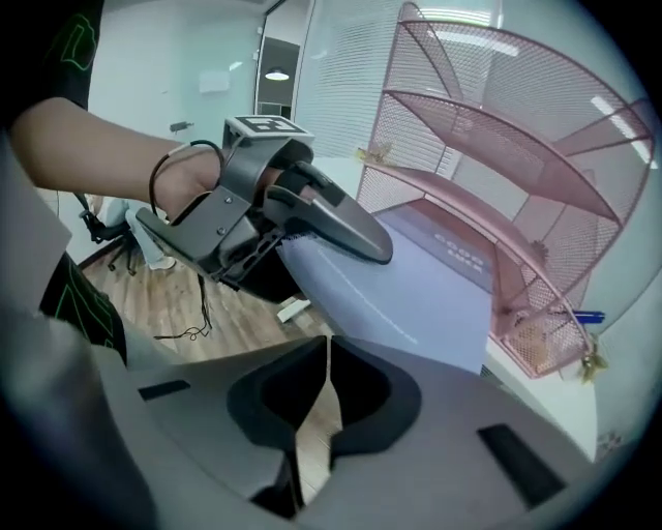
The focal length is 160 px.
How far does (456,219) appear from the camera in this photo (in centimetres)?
32.3

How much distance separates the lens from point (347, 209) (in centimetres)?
12.3

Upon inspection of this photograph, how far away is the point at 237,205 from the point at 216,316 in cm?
98.9

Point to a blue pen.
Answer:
(585,317)

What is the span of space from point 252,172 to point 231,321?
37.76 inches

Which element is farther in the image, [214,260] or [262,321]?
[262,321]

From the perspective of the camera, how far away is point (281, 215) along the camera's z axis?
124mm

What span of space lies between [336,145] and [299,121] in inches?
17.10

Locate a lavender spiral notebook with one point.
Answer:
[414, 301]

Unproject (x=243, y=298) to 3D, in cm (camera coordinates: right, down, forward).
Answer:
(-55.4, 23.6, 89.2)

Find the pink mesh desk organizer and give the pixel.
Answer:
(498, 155)

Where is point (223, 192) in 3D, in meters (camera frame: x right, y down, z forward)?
(-0.088, -0.056, 0.106)

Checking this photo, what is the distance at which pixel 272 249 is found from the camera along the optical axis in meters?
0.143

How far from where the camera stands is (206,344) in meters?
0.667

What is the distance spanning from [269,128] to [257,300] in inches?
37.99

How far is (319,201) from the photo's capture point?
116 millimetres

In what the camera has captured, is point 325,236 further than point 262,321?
No

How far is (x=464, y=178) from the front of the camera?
0.443 meters

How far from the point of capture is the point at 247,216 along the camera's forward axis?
0.112m

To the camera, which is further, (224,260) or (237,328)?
(237,328)
